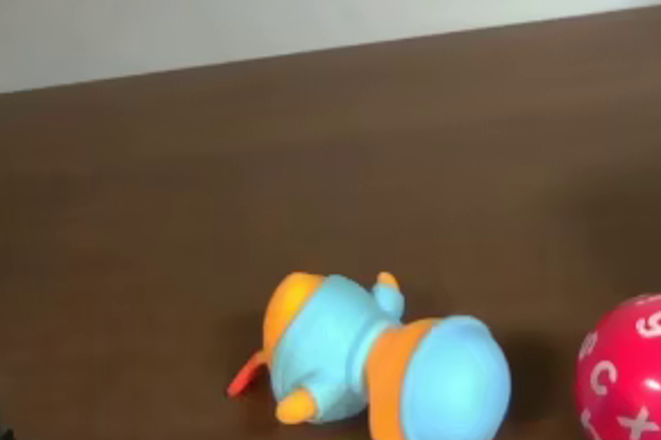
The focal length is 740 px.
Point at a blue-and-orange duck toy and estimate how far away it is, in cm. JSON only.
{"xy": [350, 361], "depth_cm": 28.1}
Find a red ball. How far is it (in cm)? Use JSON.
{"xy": [655, 350], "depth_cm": 23.7}
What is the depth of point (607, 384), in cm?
24.2
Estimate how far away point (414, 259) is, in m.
0.374
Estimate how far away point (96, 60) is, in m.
0.637
